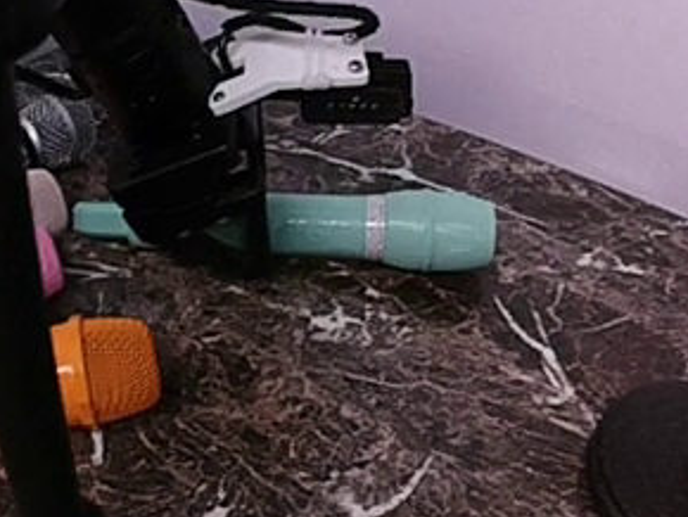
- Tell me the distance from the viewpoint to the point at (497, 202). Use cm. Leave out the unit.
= 52.4
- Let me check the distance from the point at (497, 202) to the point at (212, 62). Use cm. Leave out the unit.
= 23.1
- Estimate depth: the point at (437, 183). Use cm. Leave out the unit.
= 53.5
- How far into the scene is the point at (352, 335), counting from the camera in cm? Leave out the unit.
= 40.8
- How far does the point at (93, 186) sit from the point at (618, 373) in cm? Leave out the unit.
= 33.3
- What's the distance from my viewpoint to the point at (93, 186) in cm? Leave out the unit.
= 49.9
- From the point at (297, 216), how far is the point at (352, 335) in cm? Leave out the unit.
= 7.0
